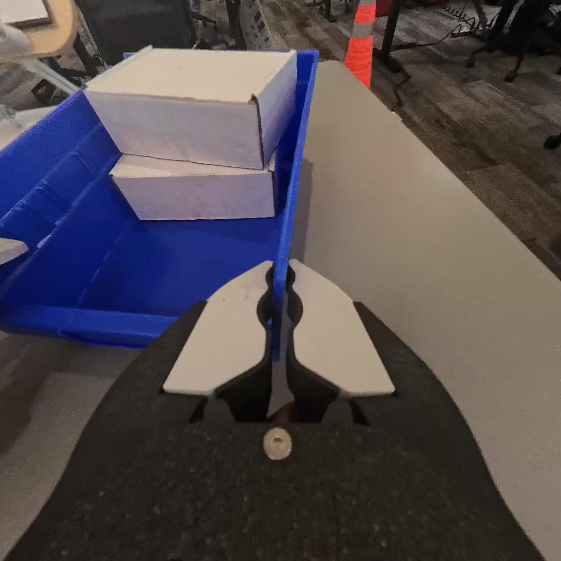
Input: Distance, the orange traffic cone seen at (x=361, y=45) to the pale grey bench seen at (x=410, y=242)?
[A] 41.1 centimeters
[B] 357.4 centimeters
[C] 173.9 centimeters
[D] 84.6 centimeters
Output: C
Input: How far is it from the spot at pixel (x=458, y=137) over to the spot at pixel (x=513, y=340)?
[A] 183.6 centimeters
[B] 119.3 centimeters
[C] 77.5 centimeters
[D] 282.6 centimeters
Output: A
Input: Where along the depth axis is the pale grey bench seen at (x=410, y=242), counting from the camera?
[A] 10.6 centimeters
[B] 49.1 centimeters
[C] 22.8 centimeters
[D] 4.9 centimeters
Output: C
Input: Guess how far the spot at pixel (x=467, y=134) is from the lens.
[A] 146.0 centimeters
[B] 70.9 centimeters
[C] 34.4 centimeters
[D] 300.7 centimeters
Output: A
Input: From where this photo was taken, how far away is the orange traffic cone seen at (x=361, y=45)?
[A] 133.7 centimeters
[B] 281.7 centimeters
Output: A
